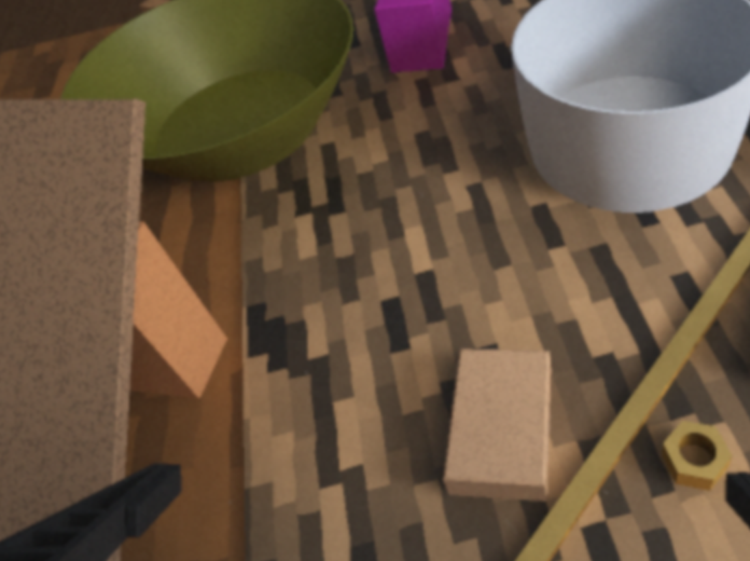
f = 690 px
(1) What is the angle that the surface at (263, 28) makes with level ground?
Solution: approx. 54 deg
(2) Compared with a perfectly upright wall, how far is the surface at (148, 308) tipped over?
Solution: approx. 0 deg
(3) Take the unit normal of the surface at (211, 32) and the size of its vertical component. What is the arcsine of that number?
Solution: approx. 35 deg
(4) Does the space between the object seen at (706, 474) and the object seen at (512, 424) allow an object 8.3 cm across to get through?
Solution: no
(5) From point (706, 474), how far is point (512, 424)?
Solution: approx. 6.6 cm
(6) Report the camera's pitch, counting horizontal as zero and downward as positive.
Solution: approx. 49 deg
